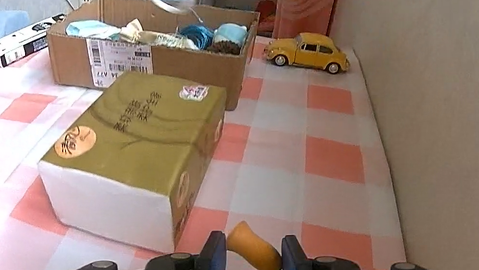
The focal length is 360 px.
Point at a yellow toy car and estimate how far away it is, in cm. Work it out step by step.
Location: (308, 49)
Edge pixels: (268, 45), (346, 57)
Apparent span = sqrt((346 - 268)^2 + (57 - 45)^2) = 79 px
Actual span: about 11.0 cm
Depth = focal length * actual span / apparent span = 360 * 11.0 / 79 = 50.1 cm
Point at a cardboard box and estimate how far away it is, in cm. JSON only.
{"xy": [123, 175], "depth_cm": 20.0}
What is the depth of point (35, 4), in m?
1.297
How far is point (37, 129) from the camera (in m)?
0.312
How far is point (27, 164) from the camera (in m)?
0.273
